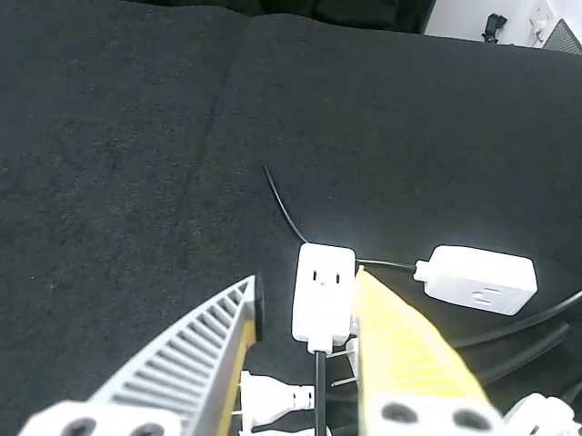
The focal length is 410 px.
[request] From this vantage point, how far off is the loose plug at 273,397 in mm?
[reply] 180 mm
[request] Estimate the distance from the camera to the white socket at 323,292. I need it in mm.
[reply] 203 mm
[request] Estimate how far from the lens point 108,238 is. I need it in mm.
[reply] 236 mm
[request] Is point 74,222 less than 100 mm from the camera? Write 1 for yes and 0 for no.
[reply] 0
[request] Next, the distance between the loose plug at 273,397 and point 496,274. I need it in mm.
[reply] 124 mm
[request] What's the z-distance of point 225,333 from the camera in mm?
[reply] 101 mm
